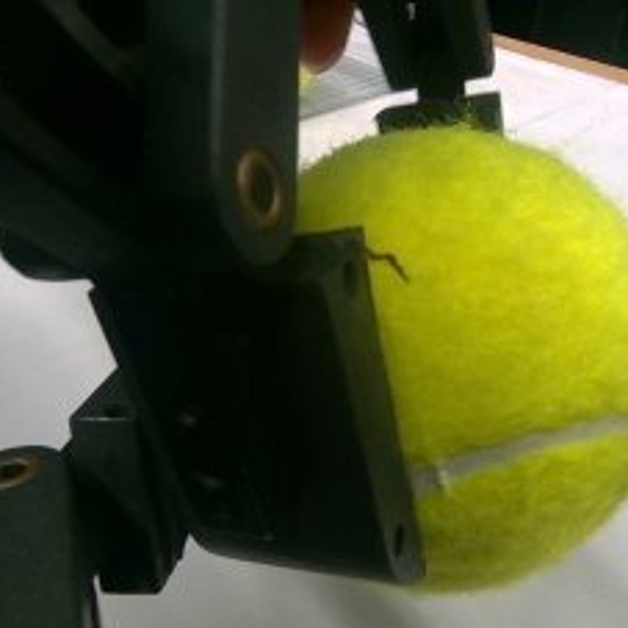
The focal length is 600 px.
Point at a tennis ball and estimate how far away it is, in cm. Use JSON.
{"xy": [524, 316], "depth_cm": 5.5}
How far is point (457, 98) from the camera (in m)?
0.107
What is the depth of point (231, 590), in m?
0.142
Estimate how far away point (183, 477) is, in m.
0.059
